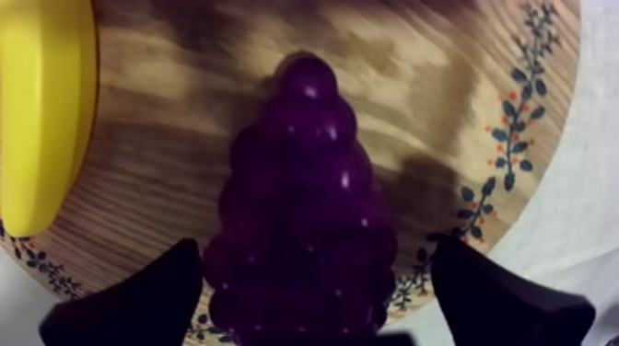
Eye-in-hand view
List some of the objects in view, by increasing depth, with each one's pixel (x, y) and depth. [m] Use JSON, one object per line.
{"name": "yellow plastic banana", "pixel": [48, 53], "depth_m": 0.089}
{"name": "purple plastic grape bunch", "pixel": [306, 247], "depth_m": 0.103}
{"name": "round wooden plate", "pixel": [461, 107], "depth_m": 0.131}

